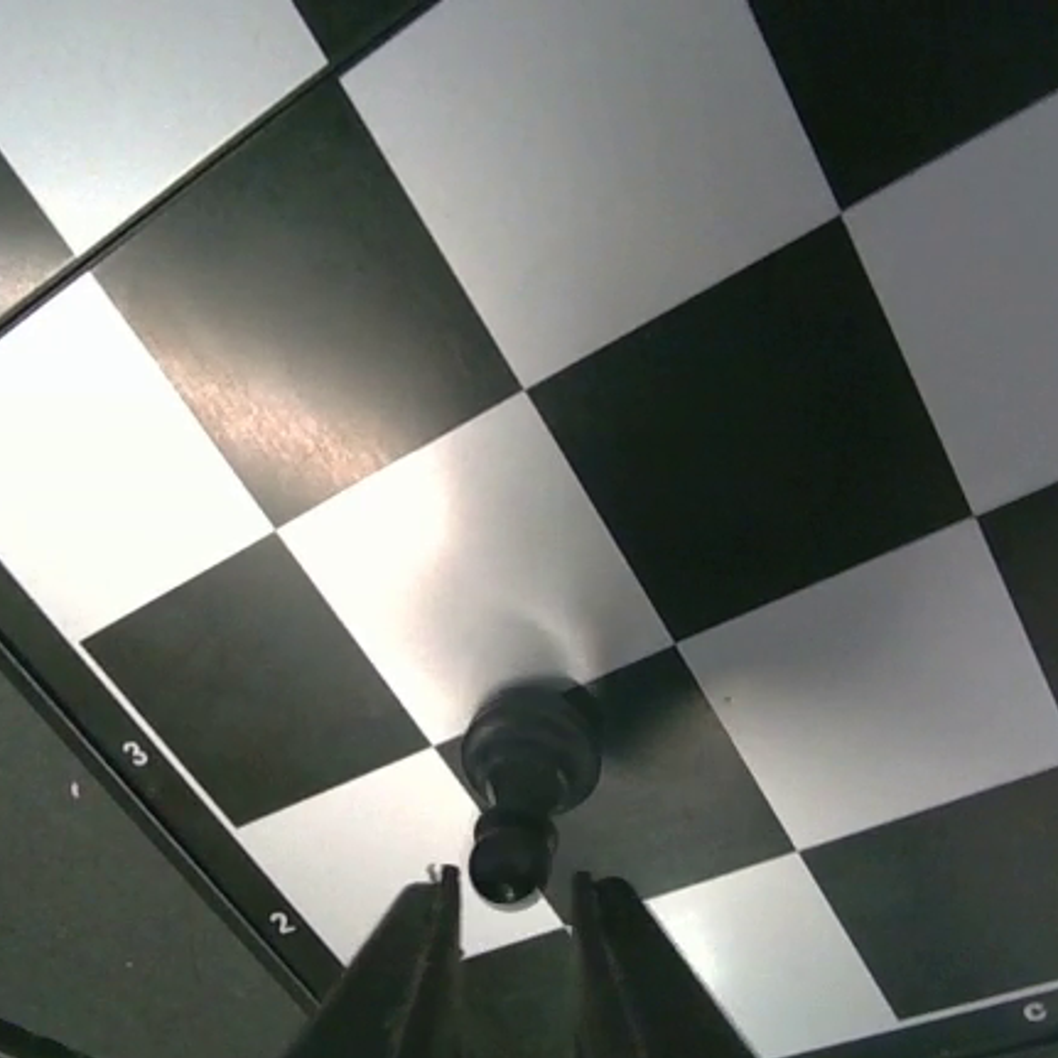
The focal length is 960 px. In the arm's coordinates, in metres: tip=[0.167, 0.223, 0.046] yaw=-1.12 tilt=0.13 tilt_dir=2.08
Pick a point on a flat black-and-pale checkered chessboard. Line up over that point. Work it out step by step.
Flat black-and-pale checkered chessboard: pixel (573, 273)
Where the gripper would land: (516, 926)
Gap right in the picture ≈ 0.002 m
Gap up in the picture ≈ 0.060 m
Picture right, in the arm's axes = (cos(yaw), sin(yaw)) = (cos(-1.12), sin(-1.12)) = (0.436, -0.900)
Picture up, in the arm's axes = (-sin(yaw), cos(yaw)) = (0.900, 0.436)
Move = gap right * picture right + gap up * picture up = 0.002 * (0.436, -0.900) + 0.060 * (0.900, 0.436) = (0.055, 0.024) m
New position = tip + move = (0.167, 0.223) + (0.055, 0.024) = (0.222, 0.247) m
Distance to move = sqrt(0.055^2 + 0.024^2) = 0.060 m
Lined up before moving (within 0.02 m)? 0.060 >= 0.02, so no
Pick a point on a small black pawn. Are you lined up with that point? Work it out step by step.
Small black pawn: pixel (529, 749)
Where the gripper would land: (516, 926)
Gap right in the picture ≈ -0.001 m
Gap up in the picture ≈ 0.010 m
Picture right, in the arm's axes = (cos(yaw), sin(yaw)) = (cos(-1.12), sin(-1.12)) = (0.436, -0.900)
Picture up, in the arm's axes = (-sin(yaw), cos(yaw)) = (0.900, 0.436)
Move = gap right * picture right + gap up * picture up = -0.001 * (0.436, -0.900) + 0.010 * (0.900, 0.436) = (0.009, 0.005) m
New position = tip + move = (0.167, 0.223) + (0.009, 0.005) = (0.176, 0.228) m
Distance to move = sqrt(0.009^2 + 0.005^2) = 0.010 m
Lined up (within 0.02 m)? 0.010 < 0.02, so yes
